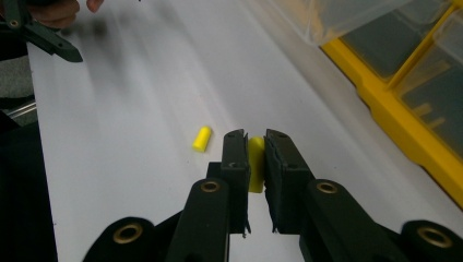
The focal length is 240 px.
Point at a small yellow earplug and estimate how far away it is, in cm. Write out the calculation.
Position in the image: (256, 144)
Endpoints: (256, 137), (256, 192)
Apparent size = 192 − 137 = 55 px
Actual size ≈ 2.1 cm
Depth = focal length × actual size ÷ apparent size = 240 × 2.1 ÷ 55 = 9.2 cm
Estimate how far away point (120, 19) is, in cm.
32.8
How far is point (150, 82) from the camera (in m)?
0.27
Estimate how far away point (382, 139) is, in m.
0.21
